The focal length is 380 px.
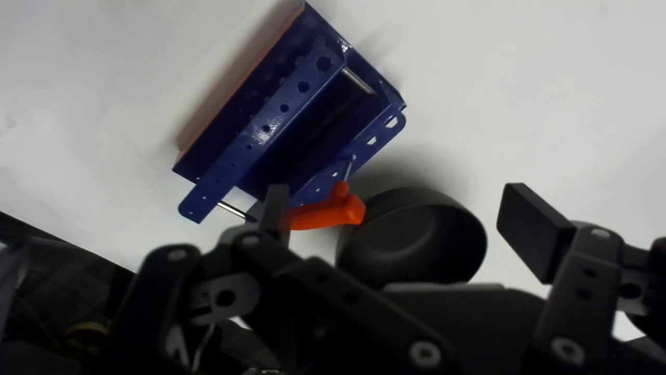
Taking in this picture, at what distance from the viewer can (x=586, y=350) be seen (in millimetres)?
68

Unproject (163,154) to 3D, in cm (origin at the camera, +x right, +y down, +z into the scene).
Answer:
(-16.5, -3.3, 36.8)

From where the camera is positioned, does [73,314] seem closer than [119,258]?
No

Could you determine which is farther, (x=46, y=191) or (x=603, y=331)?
(x=46, y=191)

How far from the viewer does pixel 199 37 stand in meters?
0.31

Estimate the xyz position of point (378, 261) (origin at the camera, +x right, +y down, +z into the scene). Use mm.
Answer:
(50, 84, 445)

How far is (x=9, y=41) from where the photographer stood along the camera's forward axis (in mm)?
304

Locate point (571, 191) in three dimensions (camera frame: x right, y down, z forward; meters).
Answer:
(0.261, 0.003, 0.422)

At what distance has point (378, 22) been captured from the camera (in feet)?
1.03

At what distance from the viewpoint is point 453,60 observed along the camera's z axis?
1.099 feet

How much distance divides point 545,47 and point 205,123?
30.5 centimetres

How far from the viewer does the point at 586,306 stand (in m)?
0.08

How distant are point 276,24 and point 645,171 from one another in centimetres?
41.2

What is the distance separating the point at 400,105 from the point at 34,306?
5.539 ft

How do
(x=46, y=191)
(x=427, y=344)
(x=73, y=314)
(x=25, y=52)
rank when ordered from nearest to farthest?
(x=427, y=344) → (x=25, y=52) → (x=46, y=191) → (x=73, y=314)

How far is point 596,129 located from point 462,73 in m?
0.16

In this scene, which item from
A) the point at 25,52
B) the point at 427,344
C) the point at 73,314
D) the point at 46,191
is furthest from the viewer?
the point at 73,314

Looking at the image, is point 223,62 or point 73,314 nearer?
point 223,62

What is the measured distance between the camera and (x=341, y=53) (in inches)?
10.99

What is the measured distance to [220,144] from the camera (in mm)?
329

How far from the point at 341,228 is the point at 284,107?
180 millimetres

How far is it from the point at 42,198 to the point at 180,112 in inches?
6.99

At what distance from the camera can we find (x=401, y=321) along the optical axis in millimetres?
74
